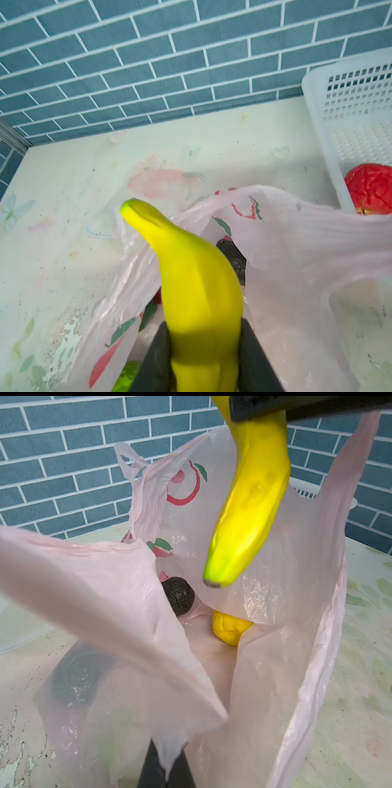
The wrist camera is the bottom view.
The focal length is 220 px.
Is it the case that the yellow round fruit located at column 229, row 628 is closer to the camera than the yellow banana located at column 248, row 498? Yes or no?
no
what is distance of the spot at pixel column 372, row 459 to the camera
59.2 cm
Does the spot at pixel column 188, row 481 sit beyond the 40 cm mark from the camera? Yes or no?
no
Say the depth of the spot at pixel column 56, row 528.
56.1 cm
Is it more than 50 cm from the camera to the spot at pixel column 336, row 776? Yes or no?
no
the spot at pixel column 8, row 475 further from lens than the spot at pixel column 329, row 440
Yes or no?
no
